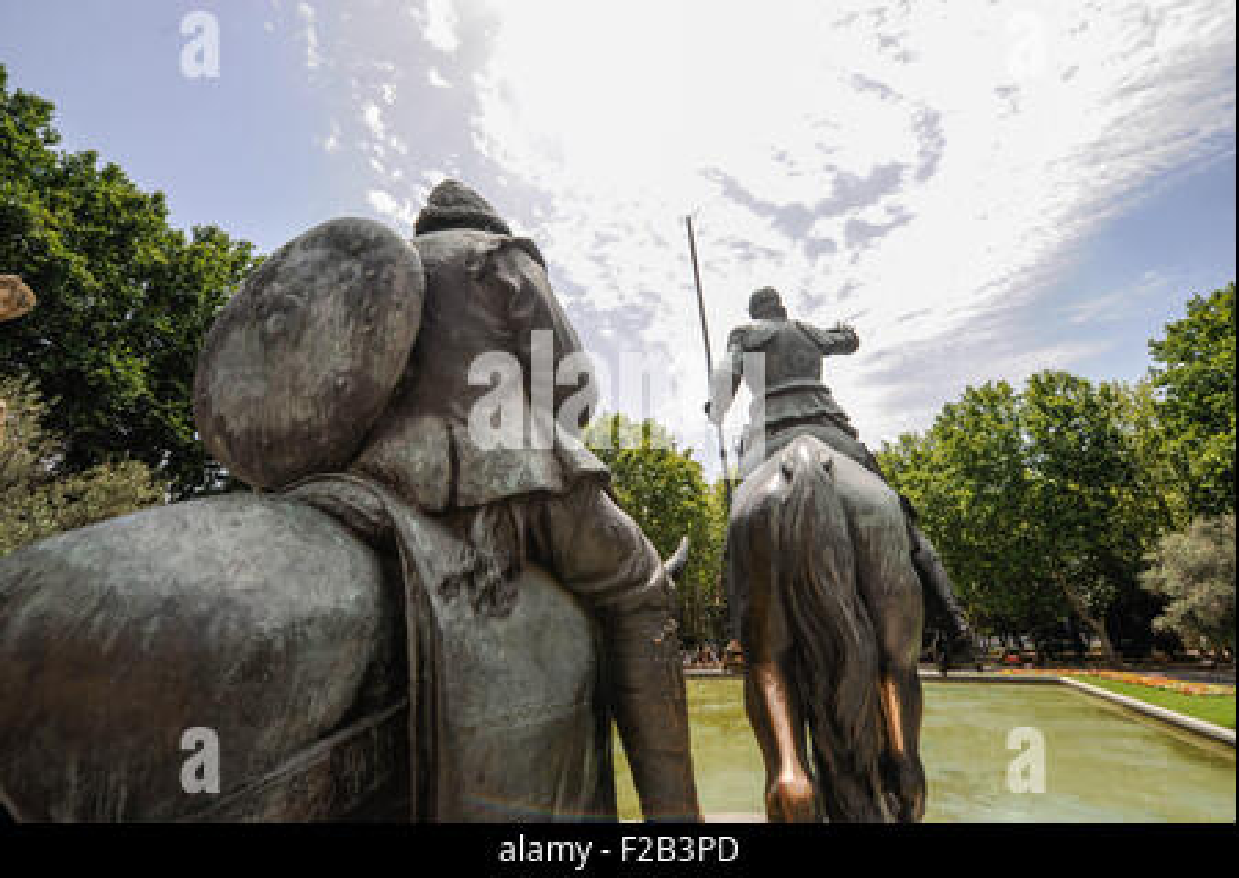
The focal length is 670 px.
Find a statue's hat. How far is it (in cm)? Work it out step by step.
Position in the image: (458, 210)
Edge pixels: (425, 207), (510, 229)
Span in pixels = sqrt((510 - 425)^2 + (229 - 207)^2) = 88 px
Real span: about 29.5 cm
Distance = focal length * real span / span in pixels = 670 * 29.5 / 88 = 224.6 cm
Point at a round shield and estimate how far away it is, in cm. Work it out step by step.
Position in the image: (309, 353)
Edge pixels: (232, 472), (389, 229)
Span in pixels = sqrt((389 - 232)^2 + (472 - 229)^2) = 289 px
Real span: about 72.8 cm
Distance = focal length * real span / span in pixels = 670 * 72.8 / 289 = 168.8 cm
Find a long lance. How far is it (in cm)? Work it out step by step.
Position in the image: (708, 359)
Edge pixels: (689, 216), (731, 507)
Span in pixels = sqrt((731 - 689)^2 + (507 - 216)^2) = 294 px
Real span: about 171.0 cm
Distance = focal length * real span / span in pixels = 670 * 171.0 / 294 = 389.7 cm
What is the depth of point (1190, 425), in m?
1.678
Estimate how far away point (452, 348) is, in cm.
189.0
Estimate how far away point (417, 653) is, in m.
1.534
